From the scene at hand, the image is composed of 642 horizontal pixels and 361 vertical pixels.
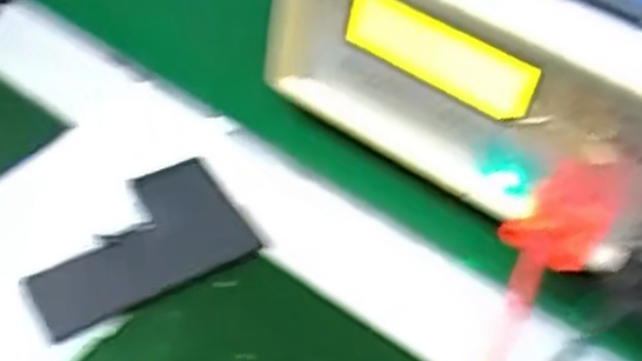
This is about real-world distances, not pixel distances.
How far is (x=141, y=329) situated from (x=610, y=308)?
176 millimetres

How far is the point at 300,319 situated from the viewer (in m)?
0.353

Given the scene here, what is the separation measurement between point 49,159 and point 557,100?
227 mm

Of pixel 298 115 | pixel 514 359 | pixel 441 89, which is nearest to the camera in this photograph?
pixel 514 359

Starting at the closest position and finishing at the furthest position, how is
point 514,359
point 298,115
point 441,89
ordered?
1. point 514,359
2. point 441,89
3. point 298,115

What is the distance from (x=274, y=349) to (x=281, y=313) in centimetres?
1.7

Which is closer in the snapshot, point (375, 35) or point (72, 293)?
point (72, 293)

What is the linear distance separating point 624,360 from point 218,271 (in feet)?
0.520

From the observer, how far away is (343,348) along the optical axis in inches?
13.77

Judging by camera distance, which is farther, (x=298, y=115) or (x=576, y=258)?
(x=298, y=115)

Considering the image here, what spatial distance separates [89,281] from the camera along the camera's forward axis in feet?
1.152

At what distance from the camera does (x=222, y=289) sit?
0.354 m

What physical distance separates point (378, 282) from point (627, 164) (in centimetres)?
12.3

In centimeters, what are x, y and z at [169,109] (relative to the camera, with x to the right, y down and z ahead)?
(-7.7, -3.6, 44.4)

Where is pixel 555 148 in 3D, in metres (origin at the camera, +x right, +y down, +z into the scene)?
(0.093, -0.013, 0.358)

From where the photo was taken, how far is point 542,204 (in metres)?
0.375

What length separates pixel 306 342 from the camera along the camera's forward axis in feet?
1.139

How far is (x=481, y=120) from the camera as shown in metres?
0.377

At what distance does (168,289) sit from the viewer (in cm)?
35.2

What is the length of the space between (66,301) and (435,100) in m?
0.178

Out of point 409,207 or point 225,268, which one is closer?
point 225,268

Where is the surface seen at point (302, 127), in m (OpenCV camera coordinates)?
(-0.009, -0.027, 0.441)

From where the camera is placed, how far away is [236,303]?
1.145 feet
